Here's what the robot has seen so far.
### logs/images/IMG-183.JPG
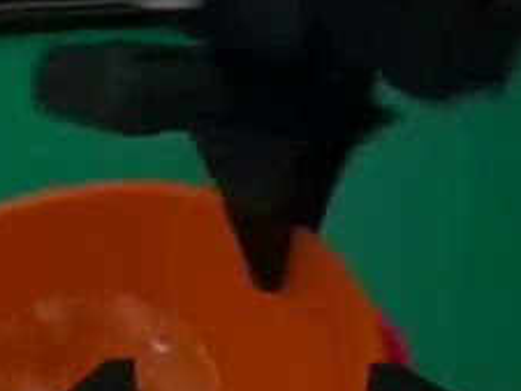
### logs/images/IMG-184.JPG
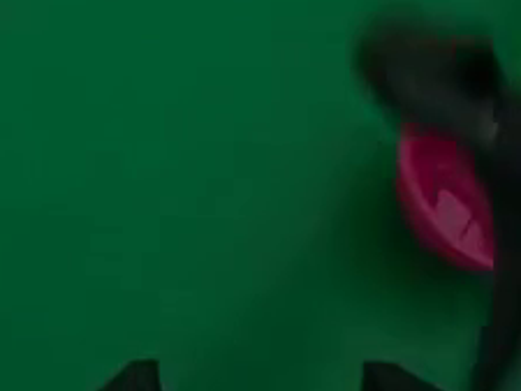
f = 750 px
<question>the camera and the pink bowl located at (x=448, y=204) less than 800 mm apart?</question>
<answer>yep</answer>
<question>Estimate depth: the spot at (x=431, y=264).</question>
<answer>455 mm</answer>
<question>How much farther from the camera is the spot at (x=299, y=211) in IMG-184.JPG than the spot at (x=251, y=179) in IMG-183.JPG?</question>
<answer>154 mm</answer>
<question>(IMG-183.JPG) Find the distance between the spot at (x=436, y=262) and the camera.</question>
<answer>581 mm</answer>
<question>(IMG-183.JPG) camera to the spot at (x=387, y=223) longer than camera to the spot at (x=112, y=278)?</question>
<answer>yep</answer>
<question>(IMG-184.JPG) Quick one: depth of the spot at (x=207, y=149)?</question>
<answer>442 mm</answer>
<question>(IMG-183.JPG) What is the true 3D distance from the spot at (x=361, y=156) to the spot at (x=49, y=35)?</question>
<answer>338 mm</answer>
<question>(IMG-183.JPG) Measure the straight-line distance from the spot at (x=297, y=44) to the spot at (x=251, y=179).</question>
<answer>56 mm</answer>
